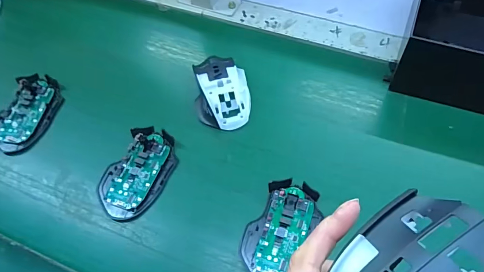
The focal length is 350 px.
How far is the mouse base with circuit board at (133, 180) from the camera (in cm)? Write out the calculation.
Opposite edges: (166, 131), (110, 218)
Physical size ≈ 12.4 cm
Size in pixels = sqrt((166 - 110)^2 + (218 - 131)^2) = 103 px
Depth = focal length * physical size / size in pixels = 350 * 12.4 / 103 = 42.1 cm
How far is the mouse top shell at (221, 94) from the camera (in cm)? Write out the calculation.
Opposite edges: (221, 57), (221, 130)
Physical size ≈ 9.5 cm
Size in pixels = 130 - 57 = 73 px
Depth = focal length * physical size / size in pixels = 350 * 9.5 / 73 = 45.5 cm
